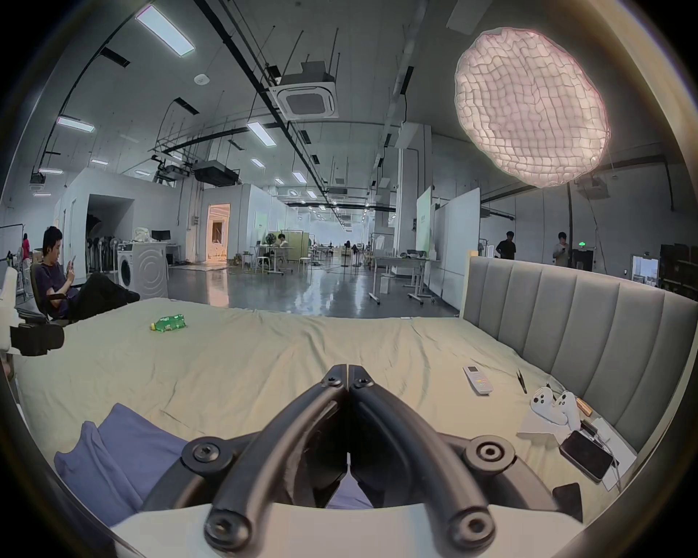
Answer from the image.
Is it the point at (171, 304) or the point at (315, 150) that's closer to the camera?

The point at (171, 304).

I'm wondering how far the point at (481, 358) is from the point at (187, 242).

26.5 feet.

What's the distance from my viewpoint to the point at (458, 180)?

20.5 feet.

From where the camera is, is the point at (372, 195) the more distant one compared to the point at (426, 113)?

Yes.

